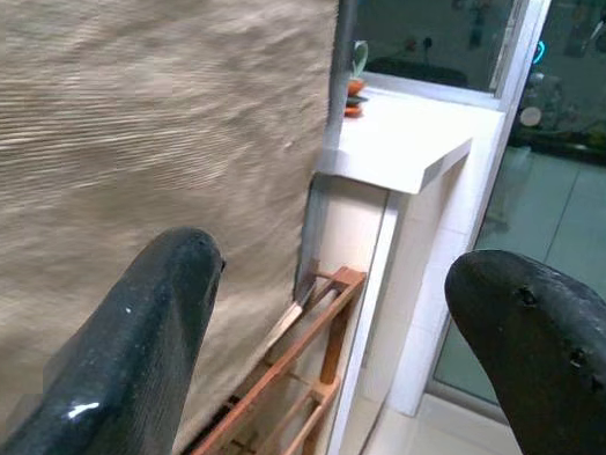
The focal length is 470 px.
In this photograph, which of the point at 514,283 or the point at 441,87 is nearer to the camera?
the point at 514,283

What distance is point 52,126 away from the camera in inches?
6.29

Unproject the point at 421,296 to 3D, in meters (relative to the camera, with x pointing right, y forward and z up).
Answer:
(0.255, 1.018, -0.151)

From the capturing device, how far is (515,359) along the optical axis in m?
0.078

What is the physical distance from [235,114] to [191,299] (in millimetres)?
186

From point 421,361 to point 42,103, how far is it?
1018 mm

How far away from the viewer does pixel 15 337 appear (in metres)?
0.168

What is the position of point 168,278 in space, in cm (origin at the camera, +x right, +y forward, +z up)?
(-2.1, 7.4, -0.8)

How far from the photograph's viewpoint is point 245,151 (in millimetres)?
272

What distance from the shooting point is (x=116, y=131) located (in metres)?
0.184

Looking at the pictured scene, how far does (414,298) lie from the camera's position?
98.7 cm

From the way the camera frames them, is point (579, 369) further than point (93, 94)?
No

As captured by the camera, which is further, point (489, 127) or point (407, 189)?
point (489, 127)

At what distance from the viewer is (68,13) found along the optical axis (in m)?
0.155

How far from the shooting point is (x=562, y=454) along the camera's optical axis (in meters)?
0.068

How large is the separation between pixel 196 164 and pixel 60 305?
90mm

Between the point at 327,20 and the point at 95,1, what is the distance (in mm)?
208

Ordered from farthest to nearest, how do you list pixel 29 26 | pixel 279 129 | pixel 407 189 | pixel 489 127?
pixel 489 127 > pixel 407 189 > pixel 279 129 > pixel 29 26

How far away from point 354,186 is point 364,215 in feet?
0.128

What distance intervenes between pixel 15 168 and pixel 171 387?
0.385 feet

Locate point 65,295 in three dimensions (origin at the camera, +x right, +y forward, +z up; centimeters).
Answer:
(-9.4, 18.4, -2.7)

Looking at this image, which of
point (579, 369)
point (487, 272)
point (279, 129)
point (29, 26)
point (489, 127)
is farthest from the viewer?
point (489, 127)

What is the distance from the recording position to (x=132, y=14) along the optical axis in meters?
0.177
